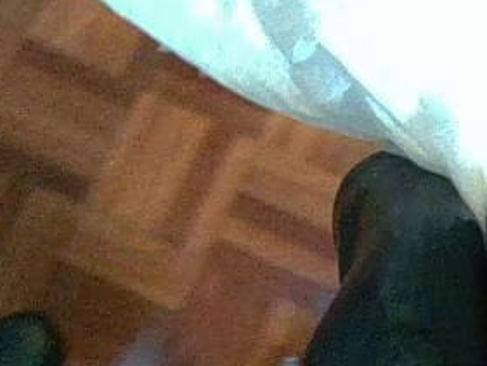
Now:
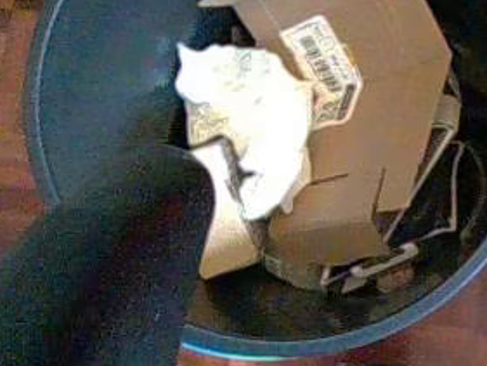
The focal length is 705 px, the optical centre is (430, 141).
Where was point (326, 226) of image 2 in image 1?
out of view
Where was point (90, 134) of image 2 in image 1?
out of view
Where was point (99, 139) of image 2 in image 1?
out of view
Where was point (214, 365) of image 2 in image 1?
hidden
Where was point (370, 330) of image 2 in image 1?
out of view
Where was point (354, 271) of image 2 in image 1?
hidden
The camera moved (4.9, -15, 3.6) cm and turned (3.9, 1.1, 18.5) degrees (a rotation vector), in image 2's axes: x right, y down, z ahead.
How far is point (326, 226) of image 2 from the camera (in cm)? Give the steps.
Match in image 1: out of view, so can't triangulate
Depth ≈ 47.5 cm
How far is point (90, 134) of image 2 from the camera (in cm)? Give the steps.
Match in image 1: out of view, so can't triangulate
Depth ≈ 43.9 cm
